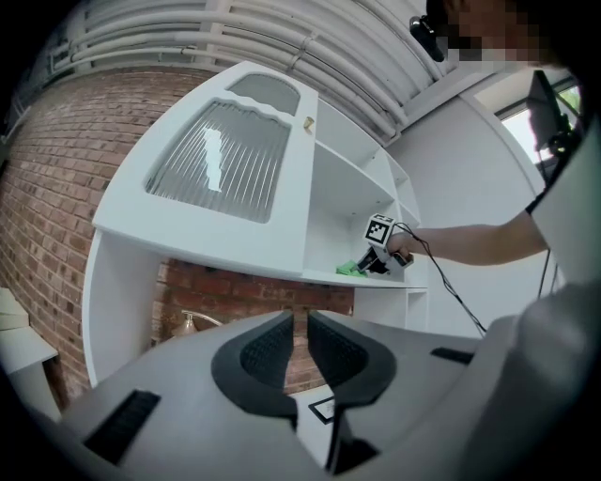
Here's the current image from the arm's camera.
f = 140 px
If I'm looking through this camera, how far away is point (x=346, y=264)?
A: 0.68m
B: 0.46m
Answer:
B
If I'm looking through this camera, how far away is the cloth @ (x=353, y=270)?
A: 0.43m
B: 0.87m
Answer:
A
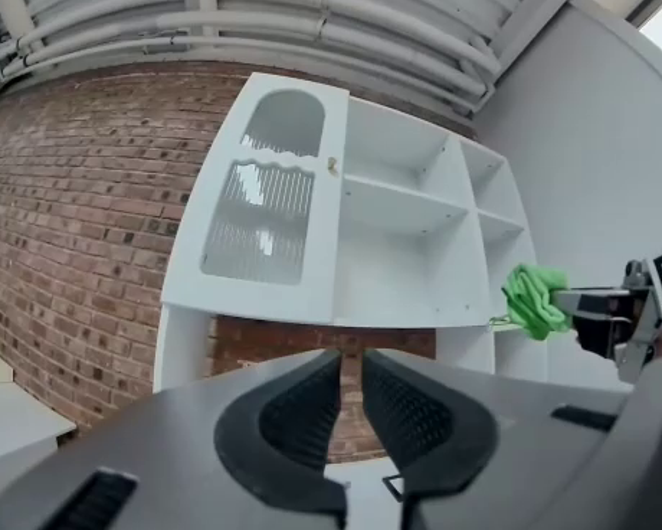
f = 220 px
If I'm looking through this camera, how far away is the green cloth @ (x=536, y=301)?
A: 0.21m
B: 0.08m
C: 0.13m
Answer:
A
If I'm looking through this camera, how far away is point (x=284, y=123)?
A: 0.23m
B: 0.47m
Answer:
B
